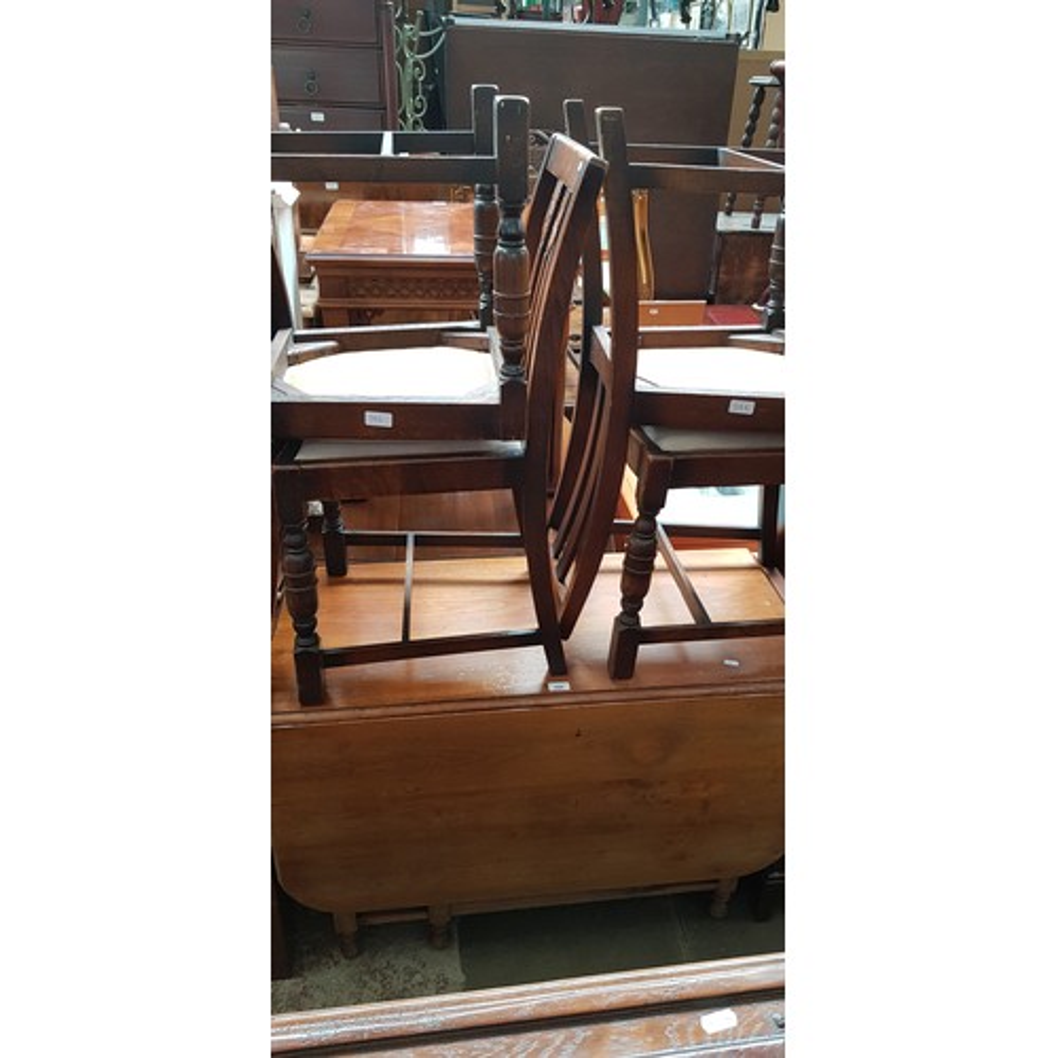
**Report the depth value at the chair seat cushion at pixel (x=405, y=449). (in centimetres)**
201.7 centimetres

